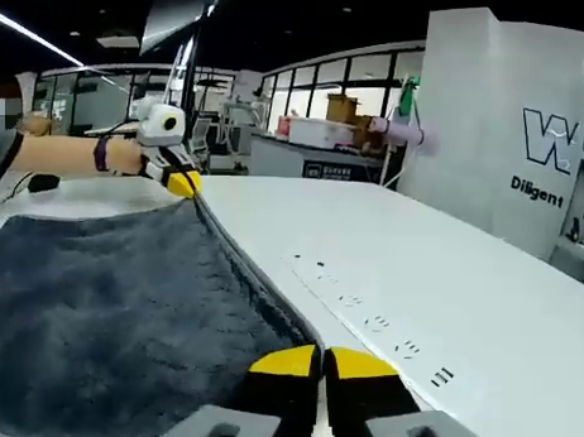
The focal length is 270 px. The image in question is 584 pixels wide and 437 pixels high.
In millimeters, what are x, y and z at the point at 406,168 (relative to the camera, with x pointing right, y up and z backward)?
(1162, 518, -2512)

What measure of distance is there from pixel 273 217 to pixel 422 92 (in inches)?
100.61

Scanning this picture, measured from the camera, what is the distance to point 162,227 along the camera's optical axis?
331mm

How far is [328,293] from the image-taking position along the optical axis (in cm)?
28.4

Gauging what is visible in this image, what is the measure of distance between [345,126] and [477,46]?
1620 mm

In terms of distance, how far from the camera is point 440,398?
0.149m

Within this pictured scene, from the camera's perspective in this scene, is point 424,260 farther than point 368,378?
Yes

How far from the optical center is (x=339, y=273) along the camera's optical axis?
1.082ft

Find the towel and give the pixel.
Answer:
[94,299]

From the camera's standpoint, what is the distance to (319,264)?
0.345m

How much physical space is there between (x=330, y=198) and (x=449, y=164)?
2041mm

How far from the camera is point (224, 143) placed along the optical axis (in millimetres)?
4344

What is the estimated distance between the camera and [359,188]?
879 mm

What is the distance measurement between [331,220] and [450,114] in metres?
2.308

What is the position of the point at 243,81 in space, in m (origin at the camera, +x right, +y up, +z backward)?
(-1.295, 3.402, -5.944)

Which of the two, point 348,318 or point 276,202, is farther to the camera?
point 276,202

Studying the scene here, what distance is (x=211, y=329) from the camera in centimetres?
17.8

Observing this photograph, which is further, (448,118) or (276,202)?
(448,118)
